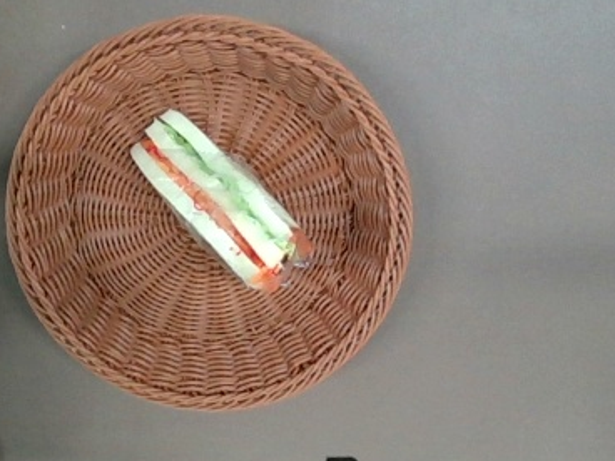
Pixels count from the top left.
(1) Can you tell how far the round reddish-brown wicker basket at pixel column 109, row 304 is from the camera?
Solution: 53.2 centimetres
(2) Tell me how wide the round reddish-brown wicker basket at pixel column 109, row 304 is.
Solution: 29.2 centimetres
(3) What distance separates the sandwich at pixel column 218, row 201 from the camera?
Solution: 42.0 centimetres
